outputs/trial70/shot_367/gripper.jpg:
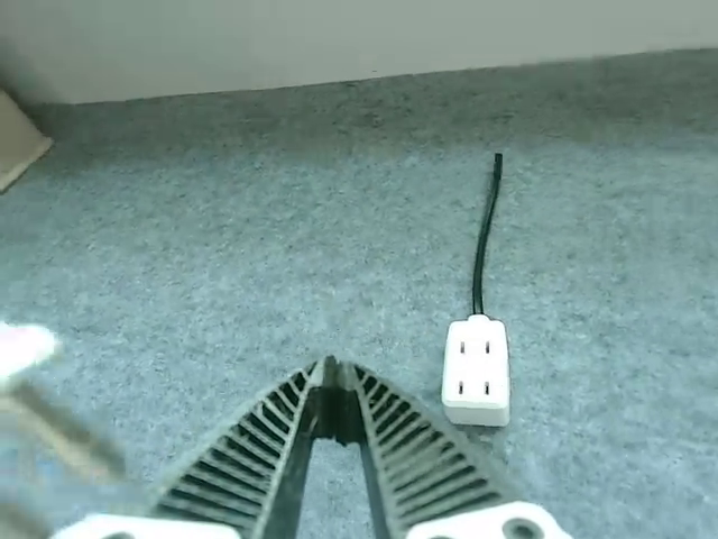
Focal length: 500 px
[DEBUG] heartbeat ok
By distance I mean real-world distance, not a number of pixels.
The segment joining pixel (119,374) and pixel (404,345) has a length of 17.2 centimeters.
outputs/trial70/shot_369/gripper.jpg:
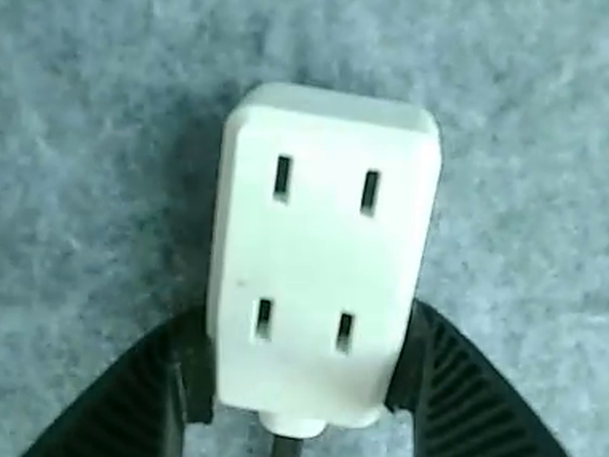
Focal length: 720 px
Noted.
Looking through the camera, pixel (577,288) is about 12.9 centimeters away.
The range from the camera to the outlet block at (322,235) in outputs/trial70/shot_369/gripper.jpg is 9.9 centimeters.
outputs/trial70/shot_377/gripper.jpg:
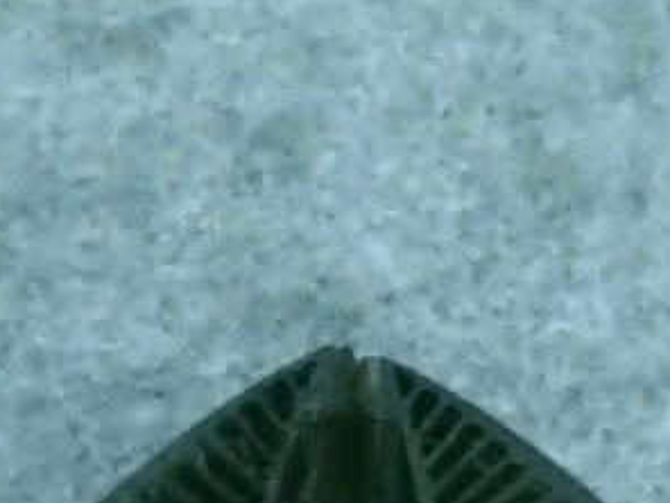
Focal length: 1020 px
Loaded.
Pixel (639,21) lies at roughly 13.0 centimeters from the camera.
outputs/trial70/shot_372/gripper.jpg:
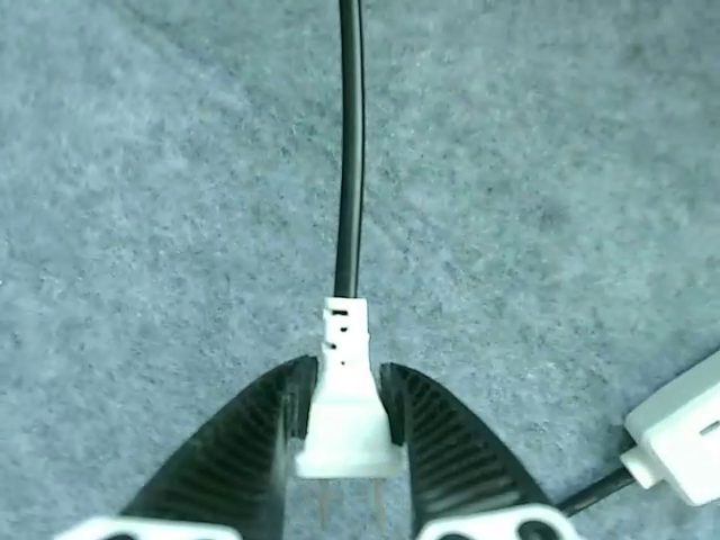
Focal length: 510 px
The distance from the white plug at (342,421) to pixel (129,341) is 10.2 centimeters.
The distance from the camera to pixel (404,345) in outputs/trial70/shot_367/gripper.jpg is 27.4 centimeters.
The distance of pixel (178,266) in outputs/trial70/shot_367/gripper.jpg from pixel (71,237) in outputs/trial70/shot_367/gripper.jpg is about 11.8 centimeters.
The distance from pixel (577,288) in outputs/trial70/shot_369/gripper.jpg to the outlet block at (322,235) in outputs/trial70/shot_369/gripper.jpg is 5.7 centimeters.
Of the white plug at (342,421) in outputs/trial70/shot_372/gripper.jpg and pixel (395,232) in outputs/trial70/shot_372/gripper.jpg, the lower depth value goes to the white plug at (342,421) in outputs/trial70/shot_372/gripper.jpg.
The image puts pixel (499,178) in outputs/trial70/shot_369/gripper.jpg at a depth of 11.9 centimeters.
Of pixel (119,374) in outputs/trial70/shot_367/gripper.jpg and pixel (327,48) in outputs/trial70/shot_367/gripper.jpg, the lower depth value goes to pixel (119,374) in outputs/trial70/shot_367/gripper.jpg.
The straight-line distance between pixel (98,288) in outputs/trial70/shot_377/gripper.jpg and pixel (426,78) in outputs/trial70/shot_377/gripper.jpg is 5.0 centimeters.
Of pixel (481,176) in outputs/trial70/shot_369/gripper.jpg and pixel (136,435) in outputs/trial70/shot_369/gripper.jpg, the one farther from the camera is pixel (481,176) in outputs/trial70/shot_369/gripper.jpg.
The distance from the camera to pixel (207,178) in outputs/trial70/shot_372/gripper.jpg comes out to 17.1 centimeters.
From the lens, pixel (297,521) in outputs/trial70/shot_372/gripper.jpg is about 17.7 centimeters away.
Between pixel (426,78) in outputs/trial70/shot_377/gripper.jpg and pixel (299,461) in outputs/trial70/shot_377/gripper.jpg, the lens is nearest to pixel (299,461) in outputs/trial70/shot_377/gripper.jpg.
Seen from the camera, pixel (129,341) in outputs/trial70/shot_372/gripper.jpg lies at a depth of 17.6 centimeters.
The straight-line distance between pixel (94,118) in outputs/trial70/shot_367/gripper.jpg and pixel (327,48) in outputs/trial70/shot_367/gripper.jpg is 26.0 centimeters.
